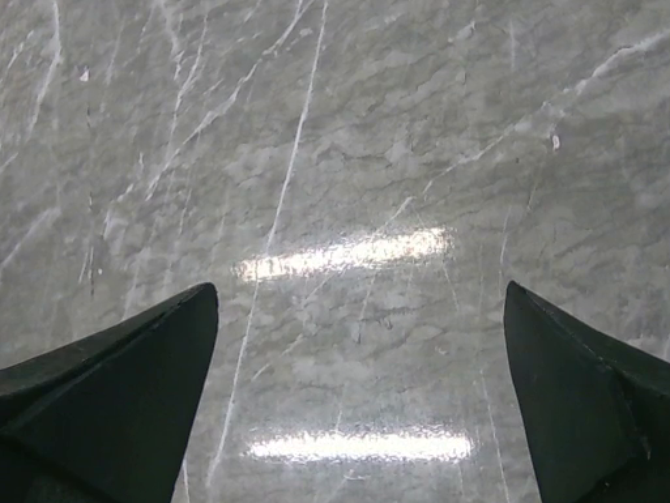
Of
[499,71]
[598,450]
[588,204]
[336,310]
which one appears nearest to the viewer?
[598,450]

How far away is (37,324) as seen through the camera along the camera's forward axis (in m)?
0.422

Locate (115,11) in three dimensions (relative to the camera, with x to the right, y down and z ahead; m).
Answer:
(-0.173, -0.190, 0.411)

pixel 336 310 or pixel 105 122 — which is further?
pixel 105 122

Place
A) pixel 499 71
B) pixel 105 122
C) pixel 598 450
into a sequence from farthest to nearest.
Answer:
pixel 105 122
pixel 499 71
pixel 598 450

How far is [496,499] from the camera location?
25.8 cm

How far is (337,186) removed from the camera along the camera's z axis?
1.022 feet

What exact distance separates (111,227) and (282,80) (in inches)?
6.76

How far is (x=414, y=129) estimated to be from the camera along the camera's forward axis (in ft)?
0.957

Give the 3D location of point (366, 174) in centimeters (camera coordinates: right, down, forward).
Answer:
(1.9, -4.6, 30.4)

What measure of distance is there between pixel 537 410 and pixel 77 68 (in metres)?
0.441

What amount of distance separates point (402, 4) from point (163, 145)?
0.194m

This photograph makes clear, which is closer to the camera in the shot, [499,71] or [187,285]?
[499,71]

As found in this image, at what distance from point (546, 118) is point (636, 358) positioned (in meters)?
0.202

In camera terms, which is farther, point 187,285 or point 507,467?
point 187,285

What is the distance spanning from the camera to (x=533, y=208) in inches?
10.21

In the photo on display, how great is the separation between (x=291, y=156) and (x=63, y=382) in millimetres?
257

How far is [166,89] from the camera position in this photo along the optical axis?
0.380 metres

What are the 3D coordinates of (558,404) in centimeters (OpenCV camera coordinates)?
(4.5, 3.1, 10.1)

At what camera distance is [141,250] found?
0.379 m

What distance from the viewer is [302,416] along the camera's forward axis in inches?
12.26

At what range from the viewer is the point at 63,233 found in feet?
1.367

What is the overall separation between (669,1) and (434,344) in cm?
21.1
